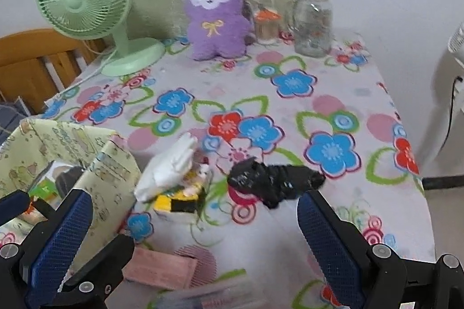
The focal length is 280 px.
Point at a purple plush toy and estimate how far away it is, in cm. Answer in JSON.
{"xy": [217, 29], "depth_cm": 55.7}
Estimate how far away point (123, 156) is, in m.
0.32
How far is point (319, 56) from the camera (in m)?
0.52
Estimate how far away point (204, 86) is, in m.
0.52
